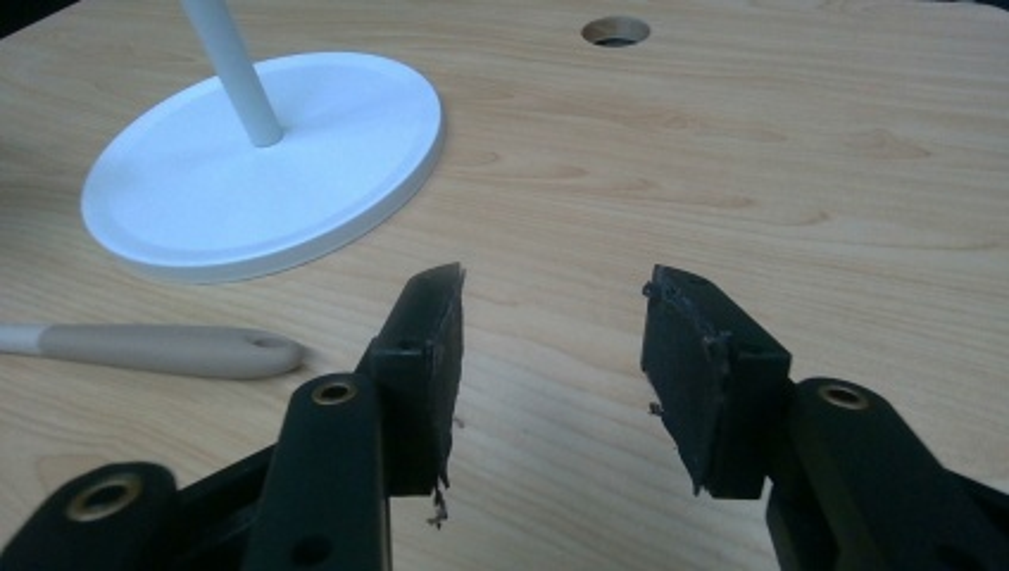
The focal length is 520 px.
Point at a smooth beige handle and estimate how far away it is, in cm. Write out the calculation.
Position in the image: (177, 350)
Edges: (151, 327), (151, 369)
Apparent size = 369 - 327 = 42 px
Real size: about 1.7 cm
Depth = focal length * real size / apparent size = 520 * 1.7 / 42 = 21.0 cm
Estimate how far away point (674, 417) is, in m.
0.091
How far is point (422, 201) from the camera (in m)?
0.276
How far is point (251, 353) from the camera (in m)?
0.202
